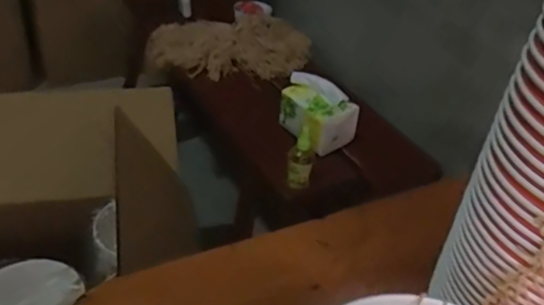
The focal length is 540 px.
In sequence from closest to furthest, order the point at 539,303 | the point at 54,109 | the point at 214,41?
the point at 539,303 < the point at 54,109 < the point at 214,41

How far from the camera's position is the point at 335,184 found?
101.9 centimetres

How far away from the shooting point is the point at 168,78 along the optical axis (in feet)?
4.379

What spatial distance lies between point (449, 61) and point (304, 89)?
2.592 ft

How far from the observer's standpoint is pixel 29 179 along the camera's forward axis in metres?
1.363

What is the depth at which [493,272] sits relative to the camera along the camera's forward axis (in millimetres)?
398

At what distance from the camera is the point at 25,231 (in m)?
0.963

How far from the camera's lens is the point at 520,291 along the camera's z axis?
38.1 centimetres

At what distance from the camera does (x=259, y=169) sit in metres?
1.493

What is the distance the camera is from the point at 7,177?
1339 mm

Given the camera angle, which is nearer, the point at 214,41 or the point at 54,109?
the point at 54,109

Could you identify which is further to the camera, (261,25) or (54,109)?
(261,25)

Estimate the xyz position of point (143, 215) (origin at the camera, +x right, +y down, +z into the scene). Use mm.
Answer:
(-175, 85, 734)

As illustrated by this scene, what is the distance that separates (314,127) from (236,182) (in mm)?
576

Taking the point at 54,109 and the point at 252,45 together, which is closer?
the point at 54,109

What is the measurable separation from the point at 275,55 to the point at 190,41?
7.99 inches

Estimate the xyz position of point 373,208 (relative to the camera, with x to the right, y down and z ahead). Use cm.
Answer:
(11.3, 6.3, 59.7)

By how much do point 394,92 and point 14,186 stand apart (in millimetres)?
1120

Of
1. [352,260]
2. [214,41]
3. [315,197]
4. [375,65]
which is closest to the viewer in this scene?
[352,260]

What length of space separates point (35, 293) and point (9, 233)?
0.233m

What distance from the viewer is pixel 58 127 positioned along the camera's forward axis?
123.3 centimetres

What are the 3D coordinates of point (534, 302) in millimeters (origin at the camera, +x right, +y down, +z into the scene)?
(184, 105, 377)

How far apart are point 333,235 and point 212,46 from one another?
2.651ft
